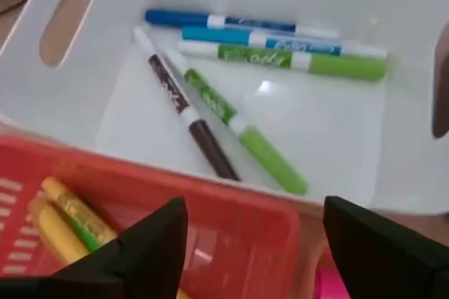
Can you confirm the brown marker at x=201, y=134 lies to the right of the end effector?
no

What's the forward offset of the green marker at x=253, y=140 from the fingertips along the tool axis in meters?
0.083 m ahead.

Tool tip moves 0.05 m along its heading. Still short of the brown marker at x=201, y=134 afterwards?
yes

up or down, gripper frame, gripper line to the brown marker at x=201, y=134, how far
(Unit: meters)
0.002 m up relative to the gripper axis.

